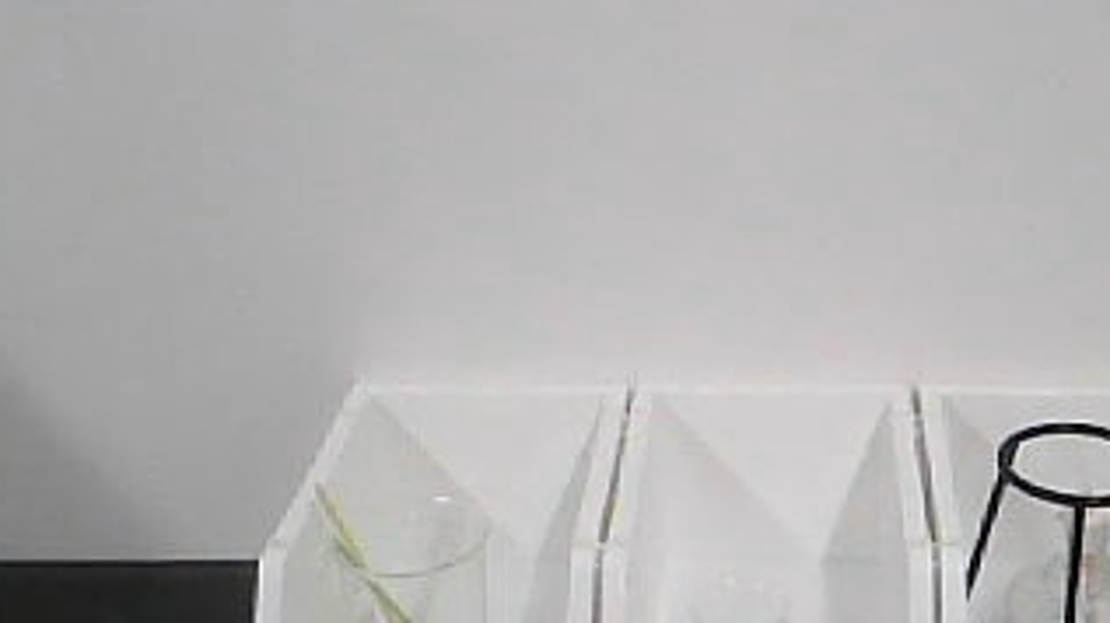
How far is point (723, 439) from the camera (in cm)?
96.7
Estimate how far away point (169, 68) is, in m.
0.899
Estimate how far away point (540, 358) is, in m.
0.962
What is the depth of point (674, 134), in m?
0.910
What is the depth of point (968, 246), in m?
0.935
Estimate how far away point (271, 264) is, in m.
0.934
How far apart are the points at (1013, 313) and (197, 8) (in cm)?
45.9
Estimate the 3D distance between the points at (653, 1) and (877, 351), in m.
0.228
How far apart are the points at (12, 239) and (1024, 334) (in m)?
0.555
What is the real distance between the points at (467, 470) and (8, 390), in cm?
26.3
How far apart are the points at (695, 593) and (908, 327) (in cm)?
19.3
